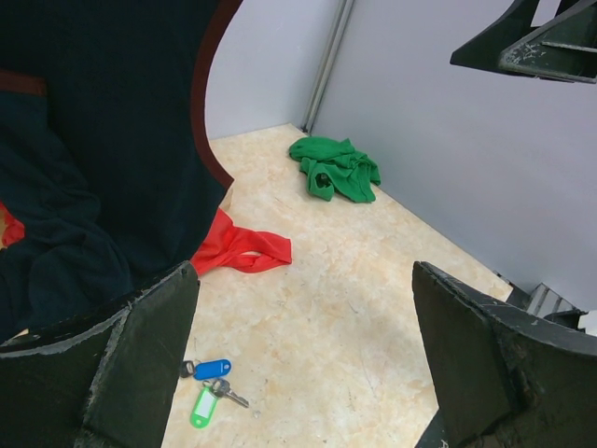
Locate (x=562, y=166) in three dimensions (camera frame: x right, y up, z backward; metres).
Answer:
(0.508, 0.114, -0.708)

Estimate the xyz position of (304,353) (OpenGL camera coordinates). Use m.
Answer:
(0.002, -0.184, -0.522)

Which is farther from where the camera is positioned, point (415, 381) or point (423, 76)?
point (423, 76)

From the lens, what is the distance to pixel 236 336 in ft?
1.674

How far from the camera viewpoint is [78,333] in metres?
0.079

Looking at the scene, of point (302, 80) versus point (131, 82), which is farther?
point (302, 80)

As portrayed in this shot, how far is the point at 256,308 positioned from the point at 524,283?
64.3 centimetres

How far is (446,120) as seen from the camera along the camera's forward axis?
0.827m

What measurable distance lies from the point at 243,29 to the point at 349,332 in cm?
62.8

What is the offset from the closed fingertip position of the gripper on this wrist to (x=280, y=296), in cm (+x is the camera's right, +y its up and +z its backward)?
(-3.8, -9.6, -43.4)

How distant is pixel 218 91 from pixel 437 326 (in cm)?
78.8

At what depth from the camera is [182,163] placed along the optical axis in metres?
0.422

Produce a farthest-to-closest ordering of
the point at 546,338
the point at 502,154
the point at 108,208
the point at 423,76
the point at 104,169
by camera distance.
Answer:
the point at 423,76 → the point at 502,154 → the point at 108,208 → the point at 104,169 → the point at 546,338

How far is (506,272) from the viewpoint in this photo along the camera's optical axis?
0.848 metres

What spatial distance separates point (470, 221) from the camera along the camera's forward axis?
0.864 meters

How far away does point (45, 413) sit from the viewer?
0.210 ft

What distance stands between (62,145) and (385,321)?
520mm

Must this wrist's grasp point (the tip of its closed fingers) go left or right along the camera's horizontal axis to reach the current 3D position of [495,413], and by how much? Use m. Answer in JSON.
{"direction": "right", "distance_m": 0.044}

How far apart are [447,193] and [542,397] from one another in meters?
0.876

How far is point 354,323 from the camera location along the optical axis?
0.585 meters

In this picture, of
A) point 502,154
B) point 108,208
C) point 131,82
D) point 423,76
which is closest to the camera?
point 131,82

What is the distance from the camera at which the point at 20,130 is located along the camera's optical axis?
372mm

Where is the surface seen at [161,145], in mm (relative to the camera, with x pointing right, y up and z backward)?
(-159, 90, -409)

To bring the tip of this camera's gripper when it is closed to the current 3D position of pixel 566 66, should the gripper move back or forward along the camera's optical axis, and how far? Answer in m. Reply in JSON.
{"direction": "forward", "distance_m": 0.154}

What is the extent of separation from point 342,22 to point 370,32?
0.077 meters

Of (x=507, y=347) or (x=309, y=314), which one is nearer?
(x=507, y=347)

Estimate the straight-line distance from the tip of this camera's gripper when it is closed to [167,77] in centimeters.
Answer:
31.1
